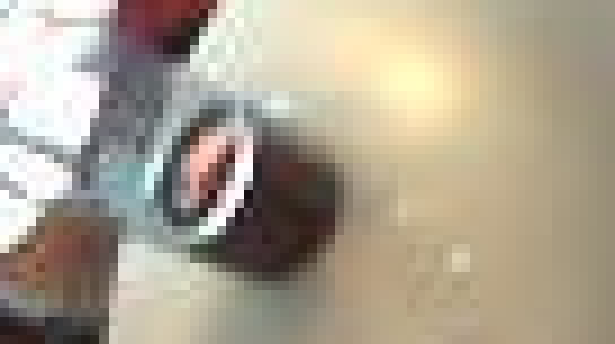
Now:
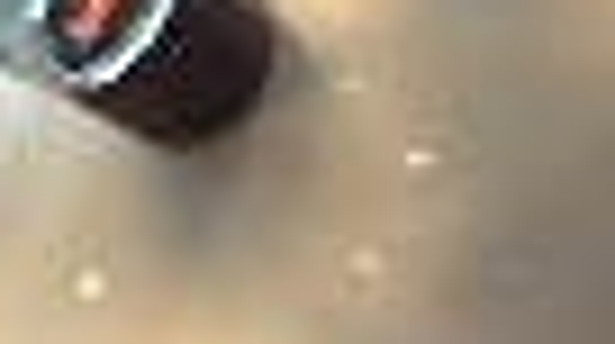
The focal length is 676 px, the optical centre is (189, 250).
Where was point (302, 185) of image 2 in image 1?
[383, 296]
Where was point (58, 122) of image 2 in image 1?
[175, 273]
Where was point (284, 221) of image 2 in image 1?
[378, 330]
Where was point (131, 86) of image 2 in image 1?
[232, 234]
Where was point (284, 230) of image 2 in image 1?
[379, 337]
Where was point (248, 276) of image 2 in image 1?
out of view
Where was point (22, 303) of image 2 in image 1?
out of view
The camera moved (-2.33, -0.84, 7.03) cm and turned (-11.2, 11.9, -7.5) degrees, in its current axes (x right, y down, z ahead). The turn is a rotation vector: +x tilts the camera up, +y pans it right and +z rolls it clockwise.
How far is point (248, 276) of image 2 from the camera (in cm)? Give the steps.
Same point in image 1: out of view, so can't triangulate
Depth by eye: about 36.3 cm
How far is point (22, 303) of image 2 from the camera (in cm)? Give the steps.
Same point in image 1: out of view, so can't triangulate
Depth by eye: about 47.8 cm
